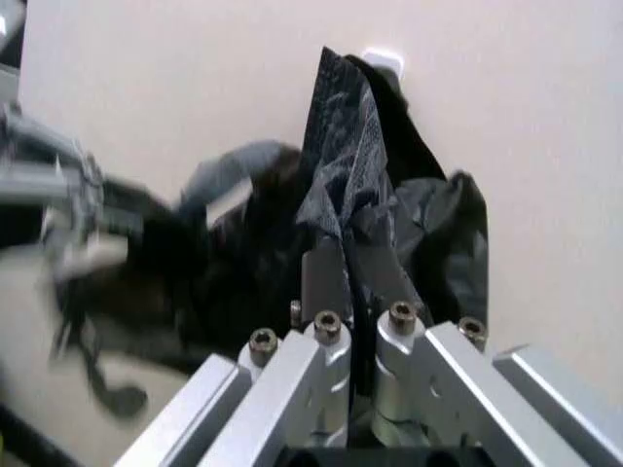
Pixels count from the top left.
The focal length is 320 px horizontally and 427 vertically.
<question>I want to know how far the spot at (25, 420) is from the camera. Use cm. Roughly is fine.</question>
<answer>59</answer>
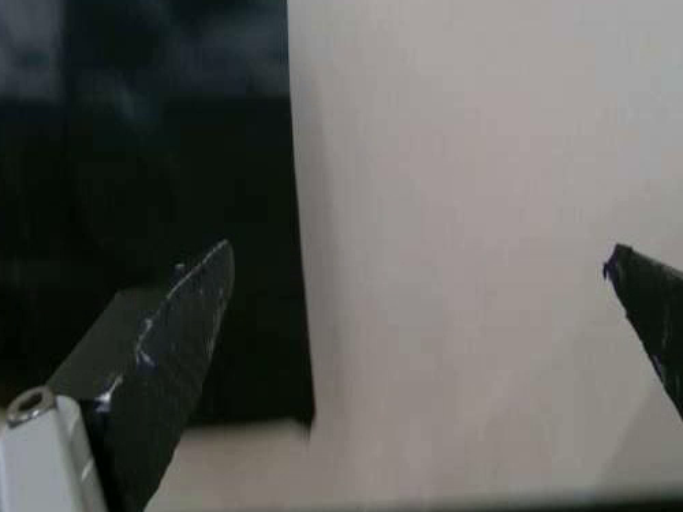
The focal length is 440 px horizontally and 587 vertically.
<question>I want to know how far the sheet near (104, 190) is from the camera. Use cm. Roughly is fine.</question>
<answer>37</answer>
